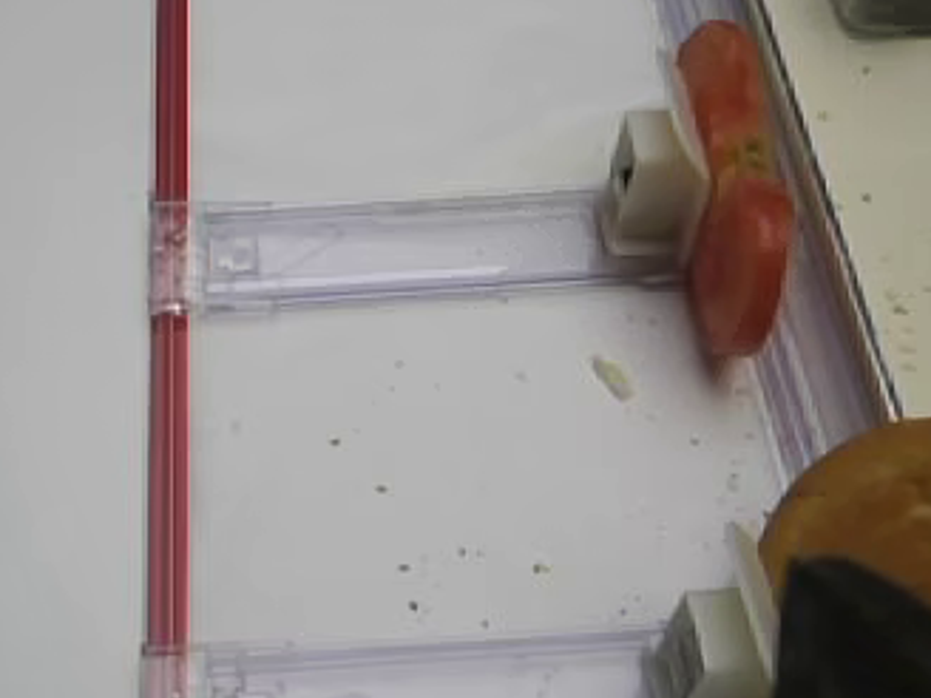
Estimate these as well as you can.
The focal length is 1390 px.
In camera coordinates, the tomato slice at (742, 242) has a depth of 35.1 centimetres.
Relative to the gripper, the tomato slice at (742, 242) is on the right.
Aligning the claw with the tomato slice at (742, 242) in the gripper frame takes 11.1 centimetres to the right and 3.5 centimetres down.
